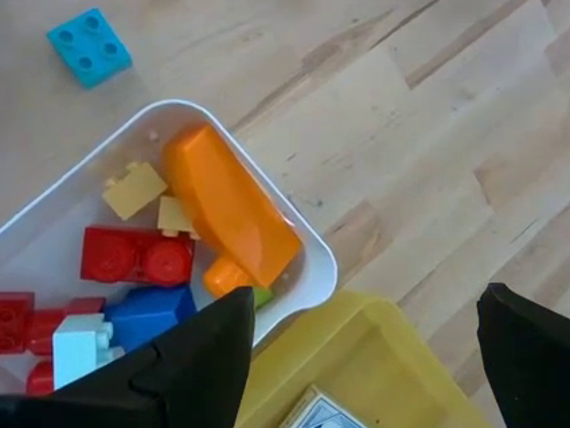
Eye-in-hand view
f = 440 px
**Question:** Before grasping the blue block @ (89, 47), what lateral and vertical alignment move is needed? Give it in m.
**Answer:** Left 0.145 m, then up 0.067 m.

**Question:** In this wrist-cam shot, is the yellow block @ (131, 193) right of the fingers?
**Answer:** No.

**Question:** Would the hand remain short of the blue block @ (89, 47) following a 0.38 m forward move along its axis?
**Answer:** No.

**Question:** To get my fingers lined up with the white tub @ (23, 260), which way and how far do I move sideways? Give it in m.
**Answer:** Left 0.190 m.

**Question:** How much more must the gripper move forward for its fingers to be level with the yellow block @ (131, 193)? Give it in m.
**Answer:** 0.141 m.

**Question:** Please tell me the depth of the white tub as seen from the camera. Give it in m.
**Answer:** 0.257 m.

